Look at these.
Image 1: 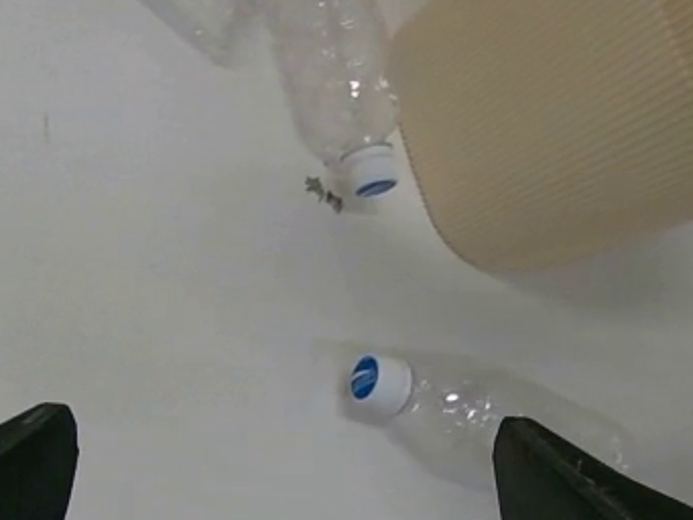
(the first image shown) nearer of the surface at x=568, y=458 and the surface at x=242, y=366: The surface at x=568, y=458
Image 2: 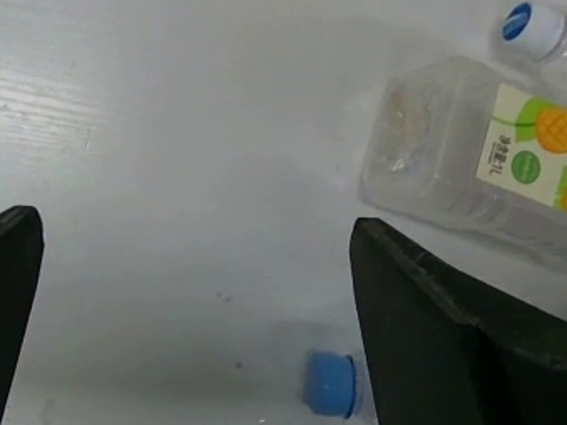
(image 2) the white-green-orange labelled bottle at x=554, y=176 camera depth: 13.6 inches
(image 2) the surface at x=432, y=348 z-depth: 3.9 inches
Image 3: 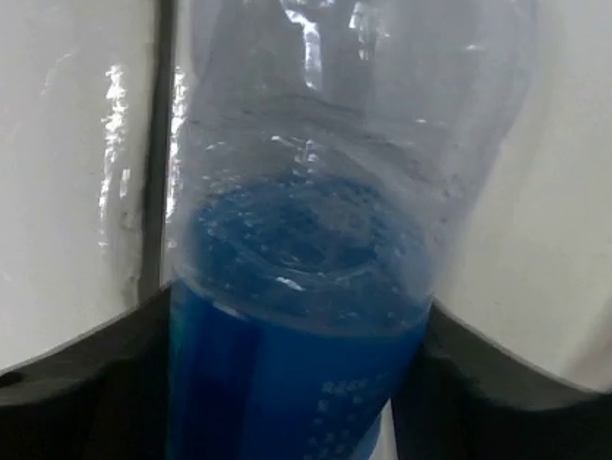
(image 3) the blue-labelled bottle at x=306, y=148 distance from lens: 5.7 inches
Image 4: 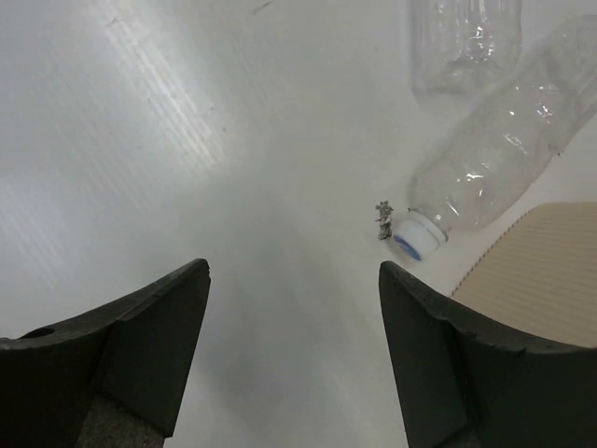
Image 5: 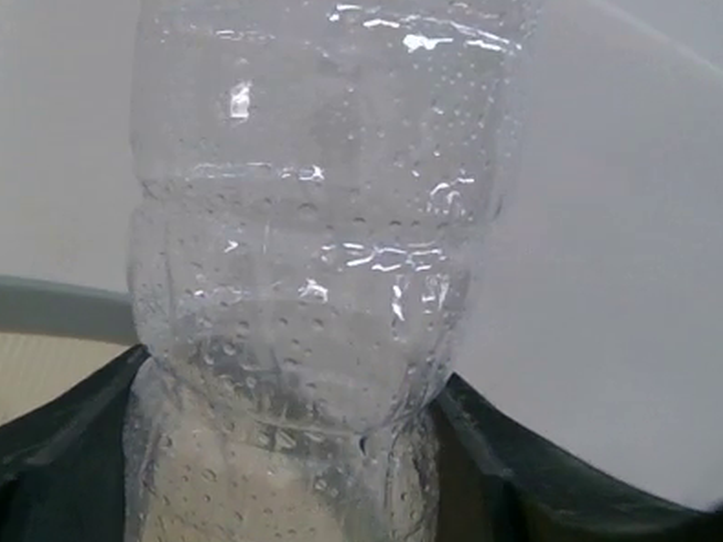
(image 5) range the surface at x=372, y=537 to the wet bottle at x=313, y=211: 2.1 inches
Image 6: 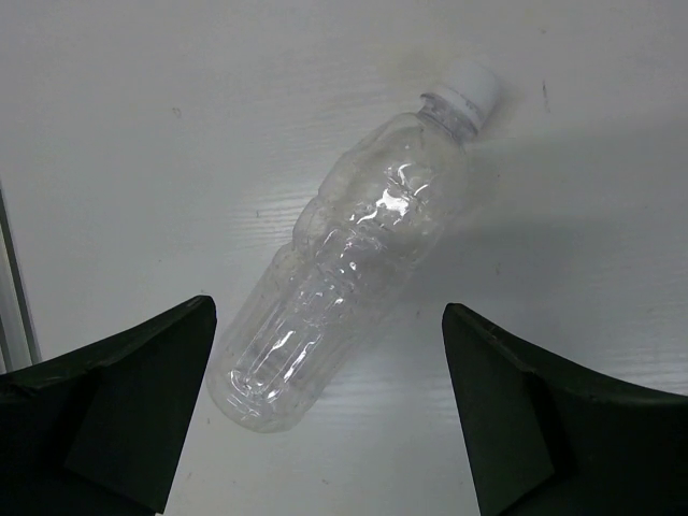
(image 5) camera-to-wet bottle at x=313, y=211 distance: 4.5 inches
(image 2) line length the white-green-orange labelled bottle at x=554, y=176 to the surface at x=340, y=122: 4.7 inches
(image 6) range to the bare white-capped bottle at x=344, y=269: 8.0 inches
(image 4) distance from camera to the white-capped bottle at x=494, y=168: 9.9 inches
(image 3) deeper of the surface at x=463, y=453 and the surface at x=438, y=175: The surface at x=438, y=175
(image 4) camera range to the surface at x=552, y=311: 8.5 inches
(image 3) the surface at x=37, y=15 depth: 5.7 inches
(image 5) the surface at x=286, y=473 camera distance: 4.4 inches
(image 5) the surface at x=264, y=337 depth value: 4.4 inches
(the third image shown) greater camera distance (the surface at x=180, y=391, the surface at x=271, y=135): The surface at x=271, y=135
